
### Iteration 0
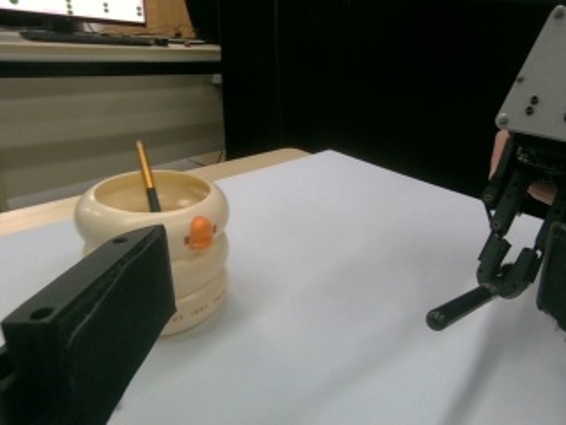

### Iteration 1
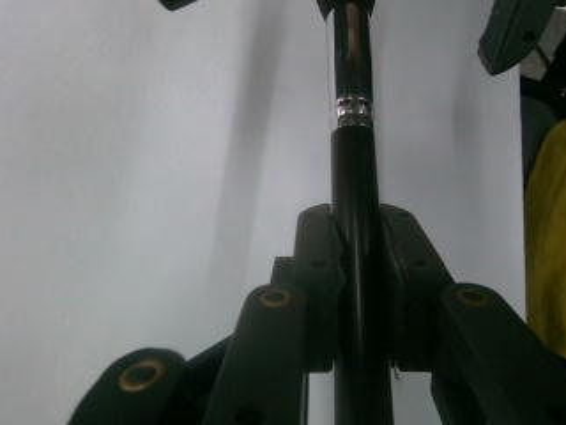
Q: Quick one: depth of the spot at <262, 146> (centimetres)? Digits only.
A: 17
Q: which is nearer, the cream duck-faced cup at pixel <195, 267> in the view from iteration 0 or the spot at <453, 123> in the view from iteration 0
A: cream duck-faced cup at pixel <195, 267> in the view from iteration 0
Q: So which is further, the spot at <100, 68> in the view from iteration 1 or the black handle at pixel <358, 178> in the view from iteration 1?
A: spot at <100, 68> in the view from iteration 1
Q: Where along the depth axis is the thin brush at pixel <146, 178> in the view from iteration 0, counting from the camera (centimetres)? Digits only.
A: 31
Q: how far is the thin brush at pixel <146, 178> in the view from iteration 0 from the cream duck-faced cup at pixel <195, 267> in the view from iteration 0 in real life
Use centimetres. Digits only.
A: 9
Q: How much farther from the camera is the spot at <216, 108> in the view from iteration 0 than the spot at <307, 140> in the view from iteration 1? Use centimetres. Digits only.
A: 176
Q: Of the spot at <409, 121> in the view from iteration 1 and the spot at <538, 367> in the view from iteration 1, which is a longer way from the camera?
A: spot at <409, 121> in the view from iteration 1
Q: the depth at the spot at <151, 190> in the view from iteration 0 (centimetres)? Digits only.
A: 31
